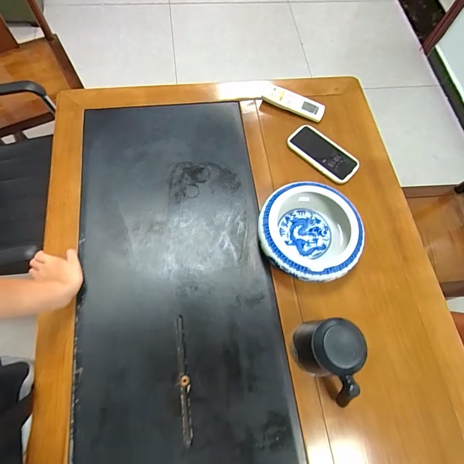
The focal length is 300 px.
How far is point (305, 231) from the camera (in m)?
0.557
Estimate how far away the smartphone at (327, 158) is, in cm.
68.7
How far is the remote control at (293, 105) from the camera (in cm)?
73.1
